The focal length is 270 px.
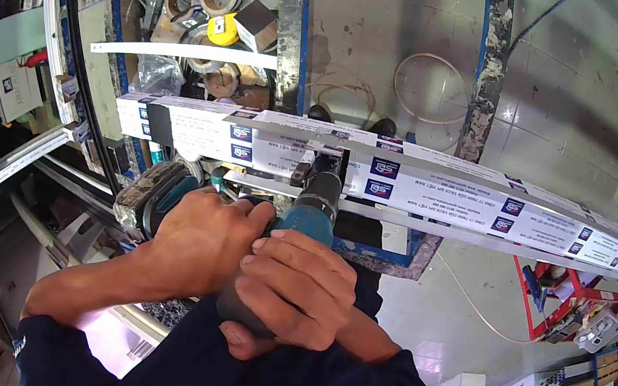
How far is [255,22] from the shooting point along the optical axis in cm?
34.9

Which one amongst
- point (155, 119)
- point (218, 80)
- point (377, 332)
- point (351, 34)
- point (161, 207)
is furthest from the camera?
point (351, 34)

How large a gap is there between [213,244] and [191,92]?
0.52 metres

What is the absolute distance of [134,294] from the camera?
0.20 meters

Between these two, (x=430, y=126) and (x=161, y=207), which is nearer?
(x=161, y=207)

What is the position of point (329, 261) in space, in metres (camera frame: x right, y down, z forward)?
(0.018, 0.056, 0.216)

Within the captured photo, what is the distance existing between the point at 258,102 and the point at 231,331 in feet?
1.53

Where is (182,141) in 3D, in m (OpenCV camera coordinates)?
(-0.257, -0.104, 0.500)

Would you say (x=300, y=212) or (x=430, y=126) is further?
(x=430, y=126)

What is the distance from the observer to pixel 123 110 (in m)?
0.49

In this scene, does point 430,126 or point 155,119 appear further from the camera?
point 430,126

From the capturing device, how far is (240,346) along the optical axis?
176mm

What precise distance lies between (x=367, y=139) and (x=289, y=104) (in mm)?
149

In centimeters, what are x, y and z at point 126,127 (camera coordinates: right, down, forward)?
(-43.1, -15.3, 51.9)

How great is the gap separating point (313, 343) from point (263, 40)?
48.4cm

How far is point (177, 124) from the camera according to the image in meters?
0.48

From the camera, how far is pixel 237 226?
0.22 m

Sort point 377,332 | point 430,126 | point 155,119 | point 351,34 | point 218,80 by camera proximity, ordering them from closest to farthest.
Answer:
point 377,332 < point 155,119 < point 218,80 < point 351,34 < point 430,126

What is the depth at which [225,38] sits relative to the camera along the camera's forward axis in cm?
44.1

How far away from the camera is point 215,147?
482 millimetres

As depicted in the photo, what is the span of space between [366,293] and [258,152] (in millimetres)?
368

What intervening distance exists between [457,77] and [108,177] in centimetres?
141.1

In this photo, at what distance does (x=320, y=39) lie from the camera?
1022 millimetres
